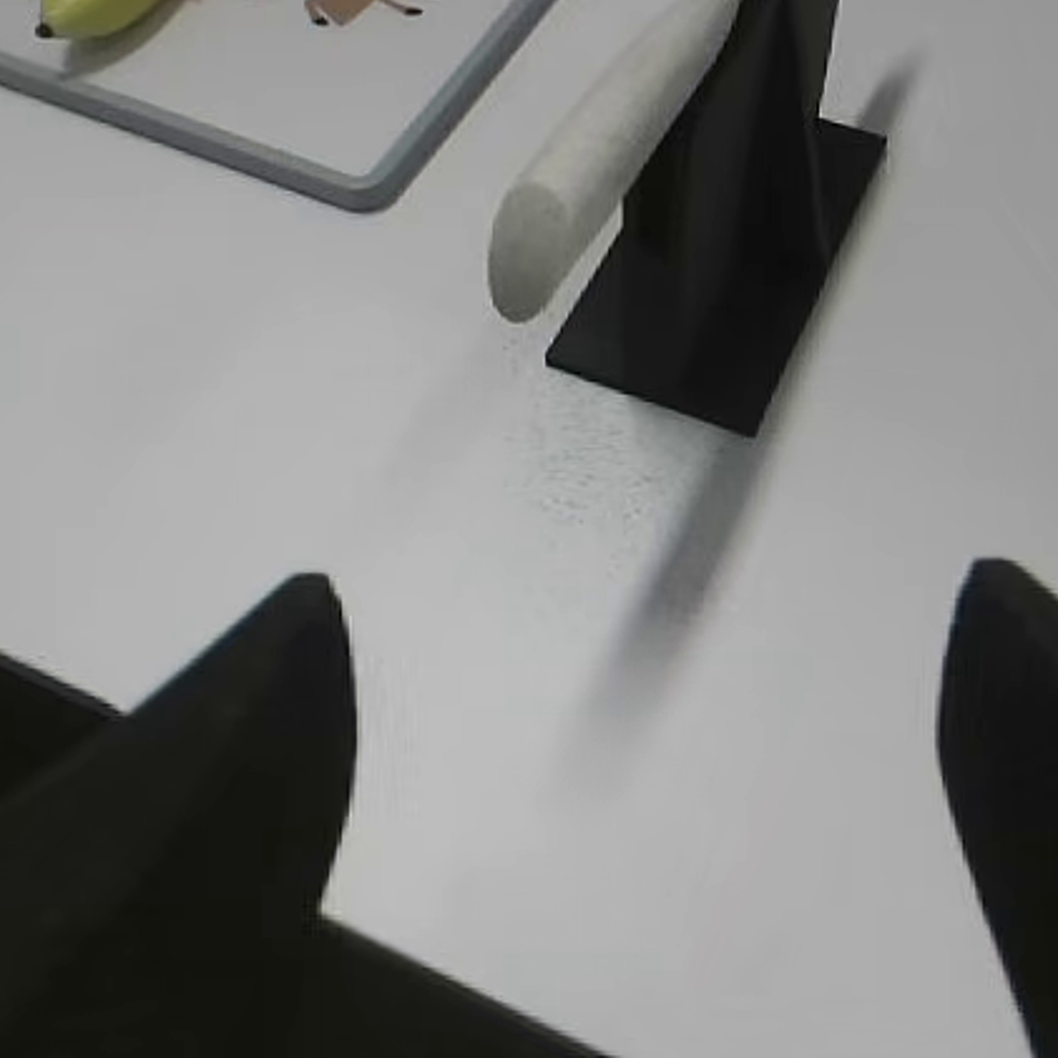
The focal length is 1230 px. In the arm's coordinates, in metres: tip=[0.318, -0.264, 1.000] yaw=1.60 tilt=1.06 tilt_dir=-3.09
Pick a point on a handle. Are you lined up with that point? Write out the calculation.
Handle: at (614, 121)
Spot straight below the gripper: below the image
Offset right in the image ≈ -0.009 m
Offset up in the image ≈ 0.171 m
Image right, in the arm's axes = (cos(yaw), sin(yaw)) = (cos(1.60), sin(1.60)) = (-0.029, 1.000)
Image up, in the arm's axes = (-sin(yaw), cos(yaw)) = (-1.000, -0.029)
Move = offset right × image right + offset up × image up = -0.009 × (-0.029, 1.000) + 0.171 × (-1.000, -0.029) = (-0.171, -0.014) m
Target = tip + move = (0.318, -0.264) + (-0.171, -0.014) = (0.147, -0.278) m
Distance to move = √((-0.171)² + (-0.014)²) = 0.172 m
Lined up (within 0.02 m)? 0.172 ≥ 0.02, so no
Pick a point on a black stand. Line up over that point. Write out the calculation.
Black stand: at (727, 255)
Spot straight below the gripper: below the image
Offset right in the image ≈ 0.024 m
Offset up in the image ≈ 0.233 m
Image right, in the arm's axes = (cos(yaw), sin(yaw)) = (cos(1.60), sin(1.60)) = (-0.029, 1.000)
Image up, in the arm's axes = (-sin(yaw), cos(yaw)) = (-1.000, -0.029)
Move = offset right × image right + offset up × image up = 0.024 × (-0.029, 1.000) + 0.233 × (-1.000, -0.029) = (-0.234, 0.017) m
Target = tip + move = (0.318, -0.264) + (-0.234, 0.017) = (0.084, -0.247) m
Distance to move = √((-0.234)² + 0.017²) = 0.235 m
Lined up already (within 0.02 m)? 0.235 ≥ 0.02, so no
